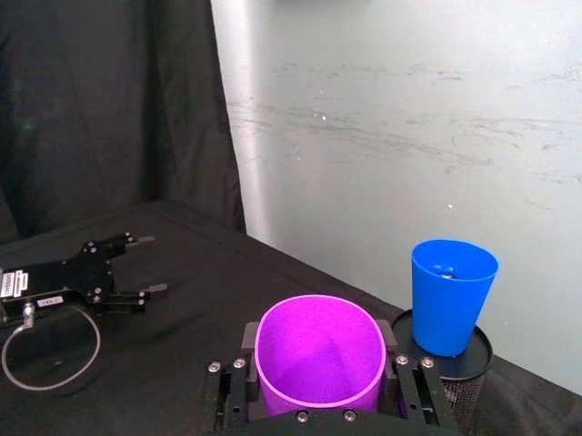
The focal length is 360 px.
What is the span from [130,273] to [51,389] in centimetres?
22.8

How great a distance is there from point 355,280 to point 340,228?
0.15 m

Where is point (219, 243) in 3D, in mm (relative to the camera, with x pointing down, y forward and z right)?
(48, 678, -134)

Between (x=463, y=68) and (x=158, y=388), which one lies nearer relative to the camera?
(x=158, y=388)

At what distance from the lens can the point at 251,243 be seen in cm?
67.4

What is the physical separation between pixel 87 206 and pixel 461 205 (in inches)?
31.55

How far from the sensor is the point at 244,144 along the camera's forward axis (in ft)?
3.54

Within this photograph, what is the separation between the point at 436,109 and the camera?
65.9cm

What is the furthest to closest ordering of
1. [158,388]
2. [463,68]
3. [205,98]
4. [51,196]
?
1. [205,98]
2. [51,196]
3. [463,68]
4. [158,388]

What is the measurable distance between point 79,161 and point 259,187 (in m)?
0.50

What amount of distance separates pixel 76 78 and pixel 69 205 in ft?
0.90

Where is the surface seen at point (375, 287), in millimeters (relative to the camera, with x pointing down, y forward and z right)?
(177, 917, 217)

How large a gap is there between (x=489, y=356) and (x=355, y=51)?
63.9 cm

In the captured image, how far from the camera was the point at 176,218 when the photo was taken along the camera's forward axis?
79.5 cm

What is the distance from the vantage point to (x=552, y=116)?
0.54m

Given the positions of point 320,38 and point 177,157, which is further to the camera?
point 177,157

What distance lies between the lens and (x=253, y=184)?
1.12 m

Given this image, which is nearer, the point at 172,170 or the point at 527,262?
the point at 527,262

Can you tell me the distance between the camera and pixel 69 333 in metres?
0.46

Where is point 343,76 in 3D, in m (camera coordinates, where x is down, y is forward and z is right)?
(-0.307, 0.772, 0.114)

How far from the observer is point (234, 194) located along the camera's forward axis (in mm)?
1027

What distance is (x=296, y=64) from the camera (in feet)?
2.78

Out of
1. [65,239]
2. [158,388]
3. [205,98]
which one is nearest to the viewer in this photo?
[158,388]
